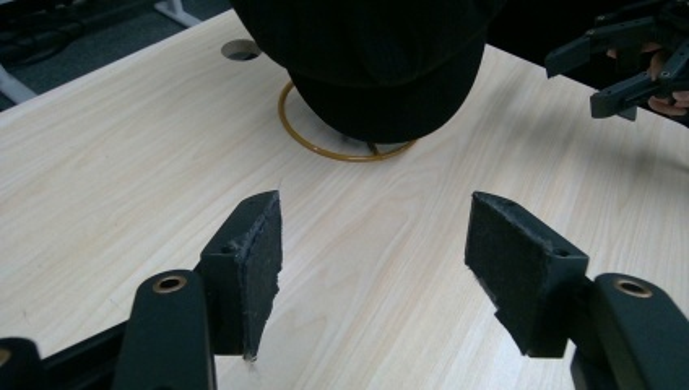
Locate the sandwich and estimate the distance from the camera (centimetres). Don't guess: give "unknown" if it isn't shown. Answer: unknown
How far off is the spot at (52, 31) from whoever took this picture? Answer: ~153.7 cm
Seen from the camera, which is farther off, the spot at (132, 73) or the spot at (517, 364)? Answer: the spot at (132, 73)
